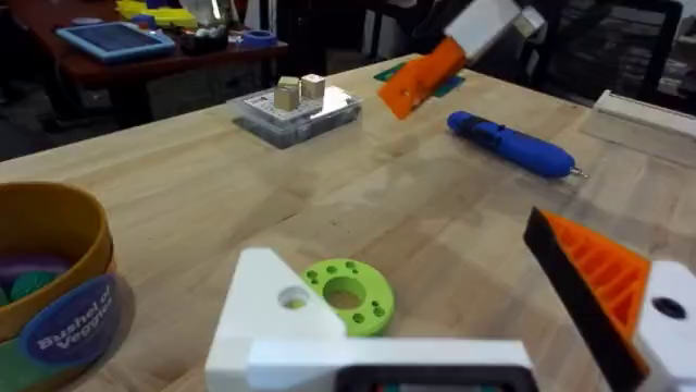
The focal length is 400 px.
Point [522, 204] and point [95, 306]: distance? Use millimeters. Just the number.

469

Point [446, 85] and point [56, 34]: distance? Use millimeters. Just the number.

1070

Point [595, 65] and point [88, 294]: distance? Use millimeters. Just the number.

1975

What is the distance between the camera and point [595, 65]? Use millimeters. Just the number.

1671

